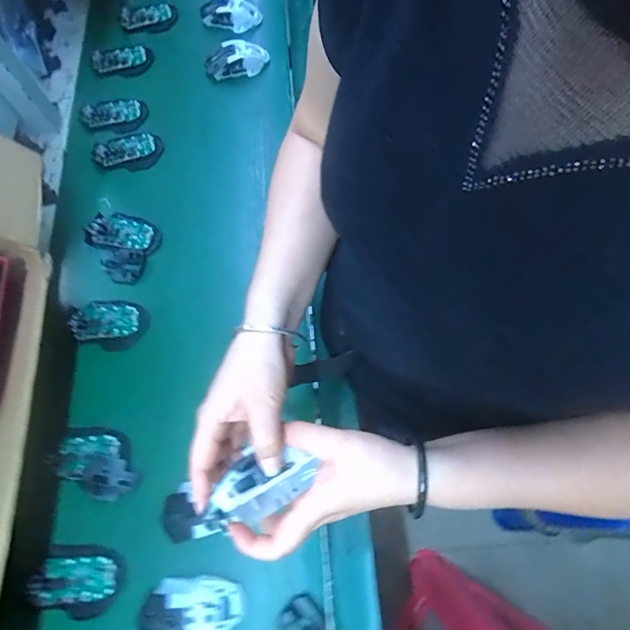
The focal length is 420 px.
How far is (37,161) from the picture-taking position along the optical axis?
60.3 cm

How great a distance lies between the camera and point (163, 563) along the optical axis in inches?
19.84

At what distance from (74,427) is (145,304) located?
0.190 m

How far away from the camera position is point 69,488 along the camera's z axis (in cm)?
53.5

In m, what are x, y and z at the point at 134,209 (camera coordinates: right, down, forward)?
(-0.295, -0.172, 0.690)

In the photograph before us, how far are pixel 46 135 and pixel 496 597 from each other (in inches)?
51.61

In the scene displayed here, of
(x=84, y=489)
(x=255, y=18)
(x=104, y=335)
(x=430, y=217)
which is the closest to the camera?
(x=430, y=217)

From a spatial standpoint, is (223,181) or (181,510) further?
(223,181)

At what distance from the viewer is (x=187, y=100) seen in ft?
2.471

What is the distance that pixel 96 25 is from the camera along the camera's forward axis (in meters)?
0.846

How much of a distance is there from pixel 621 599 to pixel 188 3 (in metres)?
1.755

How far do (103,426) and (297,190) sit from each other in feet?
1.357

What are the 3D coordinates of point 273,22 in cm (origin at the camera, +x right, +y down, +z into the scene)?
(-8.0, -56.5, 81.5)

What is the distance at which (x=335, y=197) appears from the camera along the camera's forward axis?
0.291m

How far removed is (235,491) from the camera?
0.294m

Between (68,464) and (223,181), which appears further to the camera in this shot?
(223,181)

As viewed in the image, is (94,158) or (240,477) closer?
(240,477)

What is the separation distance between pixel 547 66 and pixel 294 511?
0.957 feet

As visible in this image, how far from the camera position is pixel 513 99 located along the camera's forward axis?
7.13 inches

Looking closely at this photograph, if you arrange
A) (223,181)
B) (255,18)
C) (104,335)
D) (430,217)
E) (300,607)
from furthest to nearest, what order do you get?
(255,18) > (223,181) > (104,335) > (300,607) > (430,217)

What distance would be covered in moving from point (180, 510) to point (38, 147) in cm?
66.4

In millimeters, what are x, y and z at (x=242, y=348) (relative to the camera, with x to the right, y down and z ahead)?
(-55, 26, 321)

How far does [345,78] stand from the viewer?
0.252 metres
